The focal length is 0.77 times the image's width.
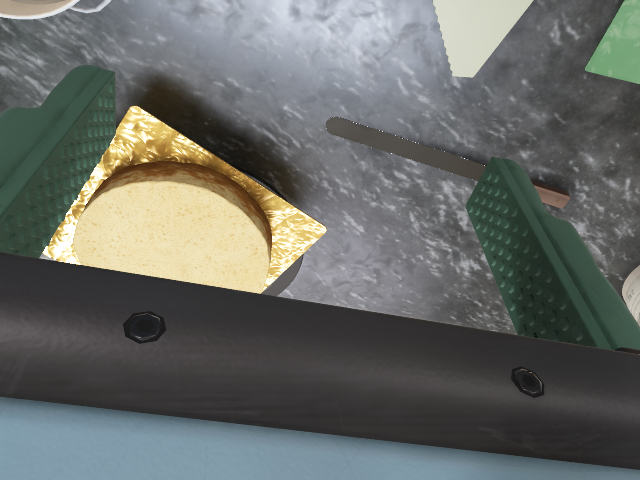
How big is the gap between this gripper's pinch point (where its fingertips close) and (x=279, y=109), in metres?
0.570

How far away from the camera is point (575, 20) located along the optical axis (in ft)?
2.046

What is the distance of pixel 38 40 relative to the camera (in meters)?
0.632

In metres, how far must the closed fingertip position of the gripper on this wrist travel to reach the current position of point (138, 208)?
0.536

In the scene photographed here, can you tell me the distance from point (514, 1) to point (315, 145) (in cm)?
31.4

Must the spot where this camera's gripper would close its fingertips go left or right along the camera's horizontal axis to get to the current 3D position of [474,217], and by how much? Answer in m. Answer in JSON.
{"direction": "right", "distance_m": 0.052}

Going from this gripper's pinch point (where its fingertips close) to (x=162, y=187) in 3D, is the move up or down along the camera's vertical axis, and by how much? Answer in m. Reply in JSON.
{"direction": "up", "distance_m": 0.036}

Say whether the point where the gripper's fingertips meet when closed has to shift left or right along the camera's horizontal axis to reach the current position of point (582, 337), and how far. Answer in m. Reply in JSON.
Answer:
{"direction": "right", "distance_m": 0.057}

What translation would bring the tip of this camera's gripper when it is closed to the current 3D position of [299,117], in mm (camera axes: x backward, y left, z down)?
(-554, 25, -145)

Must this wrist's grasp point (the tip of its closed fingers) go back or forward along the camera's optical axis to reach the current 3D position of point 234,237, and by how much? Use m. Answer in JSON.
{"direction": "forward", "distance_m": 0.518}

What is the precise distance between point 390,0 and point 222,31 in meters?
0.212

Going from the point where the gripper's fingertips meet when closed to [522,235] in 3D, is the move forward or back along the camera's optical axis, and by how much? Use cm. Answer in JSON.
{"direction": "back", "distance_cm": 2.2}

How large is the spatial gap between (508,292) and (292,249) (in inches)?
24.62

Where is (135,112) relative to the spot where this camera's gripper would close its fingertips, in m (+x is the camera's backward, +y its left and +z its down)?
(-0.455, 0.221, -0.126)

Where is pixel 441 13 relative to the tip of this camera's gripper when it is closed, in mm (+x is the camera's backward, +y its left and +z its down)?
(-464, -153, -251)

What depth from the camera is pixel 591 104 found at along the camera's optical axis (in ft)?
2.284

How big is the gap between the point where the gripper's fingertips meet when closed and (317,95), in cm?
56.0

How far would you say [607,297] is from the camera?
0.109 meters

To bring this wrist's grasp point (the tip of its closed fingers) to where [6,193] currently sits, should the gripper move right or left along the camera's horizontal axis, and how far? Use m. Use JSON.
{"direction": "left", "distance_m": 0.052}

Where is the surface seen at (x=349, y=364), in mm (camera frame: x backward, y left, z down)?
(-62, -4, 16)
